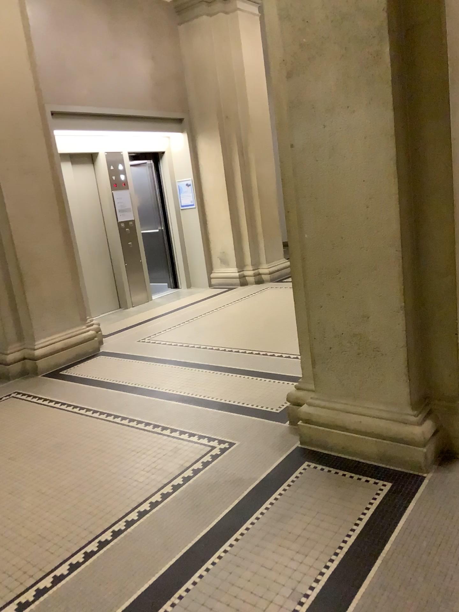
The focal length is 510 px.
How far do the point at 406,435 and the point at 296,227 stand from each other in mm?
1182

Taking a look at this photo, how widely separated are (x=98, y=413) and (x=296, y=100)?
2.52 meters

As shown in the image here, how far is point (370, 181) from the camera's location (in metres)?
2.36

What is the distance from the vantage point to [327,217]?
2.54 metres

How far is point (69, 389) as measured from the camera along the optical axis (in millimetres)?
4254

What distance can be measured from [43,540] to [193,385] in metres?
1.85

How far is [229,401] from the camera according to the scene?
3596mm

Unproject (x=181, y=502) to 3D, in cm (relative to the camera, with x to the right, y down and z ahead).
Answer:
(-23, 98, 246)

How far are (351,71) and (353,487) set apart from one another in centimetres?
192

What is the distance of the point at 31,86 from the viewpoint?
15.4 feet

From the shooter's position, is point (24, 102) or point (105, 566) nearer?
point (105, 566)

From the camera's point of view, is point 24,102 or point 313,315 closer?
point 313,315

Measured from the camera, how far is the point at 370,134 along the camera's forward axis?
230 centimetres

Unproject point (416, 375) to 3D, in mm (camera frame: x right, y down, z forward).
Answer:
(968, 393, 2617)

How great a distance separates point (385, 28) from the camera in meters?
2.19

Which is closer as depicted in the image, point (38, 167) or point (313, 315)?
point (313, 315)

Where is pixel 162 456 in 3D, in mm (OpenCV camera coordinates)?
(-381, 911, 2936)

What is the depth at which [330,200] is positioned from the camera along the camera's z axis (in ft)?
8.23

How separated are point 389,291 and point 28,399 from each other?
311cm

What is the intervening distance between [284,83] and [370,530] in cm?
212

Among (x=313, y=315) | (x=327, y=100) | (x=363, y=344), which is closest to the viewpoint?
(x=327, y=100)

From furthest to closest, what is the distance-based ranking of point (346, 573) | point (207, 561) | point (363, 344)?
point (363, 344) → point (207, 561) → point (346, 573)

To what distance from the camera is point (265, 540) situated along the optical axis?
2.11 m
